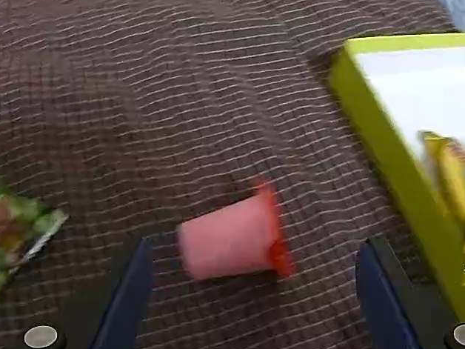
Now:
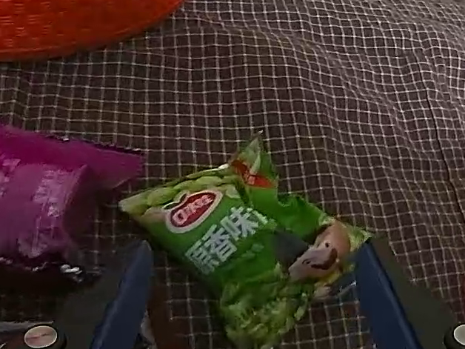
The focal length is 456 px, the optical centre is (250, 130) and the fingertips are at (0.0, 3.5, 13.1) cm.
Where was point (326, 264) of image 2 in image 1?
out of view
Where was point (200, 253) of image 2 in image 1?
out of view
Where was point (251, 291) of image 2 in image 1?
out of view
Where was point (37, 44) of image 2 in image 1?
out of view
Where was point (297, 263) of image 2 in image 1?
out of view
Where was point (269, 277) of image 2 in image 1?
out of view
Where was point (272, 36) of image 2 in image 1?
[11, 61]
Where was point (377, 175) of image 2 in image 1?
[95, 154]
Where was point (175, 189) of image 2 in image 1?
out of view
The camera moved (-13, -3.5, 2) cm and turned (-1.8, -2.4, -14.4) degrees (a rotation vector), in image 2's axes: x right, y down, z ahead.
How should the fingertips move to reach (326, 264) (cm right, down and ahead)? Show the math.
Match in image 1: out of view, so can't triangulate
Estimated depth ≈ 14.5 cm
Right of the camera ≈ 2.5 cm
Down from the camera ≈ 4.4 cm
From the fingertips = (right, down, depth) - fingertips = (2.5, 4.4, 14.5) - (0.0, 3.5, 13.1) = (2.5, 0.9, 1.4) cm
Between the fingers? maybe
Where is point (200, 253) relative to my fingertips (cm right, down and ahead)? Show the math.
Match in image 1: out of view, so can't triangulate
Estimated depth ≈ 14.4 cm
Right of the camera = (x - centre x) × depth / focal length = (200 - 250) × 14.4 / 456 = -1.6 cm
Down from the camera = (y - centre y) × depth / focal length = (253 - 130) × 14.4 / 456 = 3.9 cm
From the fingertips = (right, down, depth) - fingertips = (-1.6, 3.9, 14.4) - (0.0, 3.5, 13.1) = (-1.6, 0.4, 1.3) cm
Between the fingers? maybe
